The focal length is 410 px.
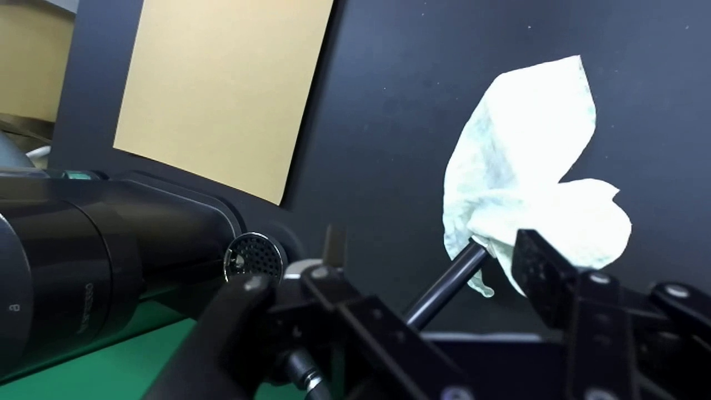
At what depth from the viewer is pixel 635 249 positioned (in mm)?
419

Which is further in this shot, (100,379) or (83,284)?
(100,379)

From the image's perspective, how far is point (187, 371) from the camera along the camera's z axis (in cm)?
8.2

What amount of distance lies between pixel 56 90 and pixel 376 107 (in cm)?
130.3

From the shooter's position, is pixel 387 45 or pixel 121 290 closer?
pixel 121 290

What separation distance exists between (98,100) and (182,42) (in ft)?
0.602

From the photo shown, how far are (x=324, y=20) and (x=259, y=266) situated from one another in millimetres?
328

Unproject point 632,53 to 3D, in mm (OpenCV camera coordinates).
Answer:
(282, -153, 418)

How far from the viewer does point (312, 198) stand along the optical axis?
1.760 ft

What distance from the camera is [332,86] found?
1.722ft

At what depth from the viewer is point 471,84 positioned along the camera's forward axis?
46.9cm

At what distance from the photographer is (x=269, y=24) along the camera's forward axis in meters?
0.551

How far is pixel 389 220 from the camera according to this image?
0.503m

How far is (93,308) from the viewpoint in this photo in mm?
333

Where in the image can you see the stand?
(447, 286)

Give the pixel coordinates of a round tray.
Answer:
(255,257)

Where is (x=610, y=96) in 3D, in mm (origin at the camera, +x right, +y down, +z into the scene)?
(263, -111, 425)

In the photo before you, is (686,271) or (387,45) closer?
(686,271)

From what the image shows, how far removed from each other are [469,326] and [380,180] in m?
0.201
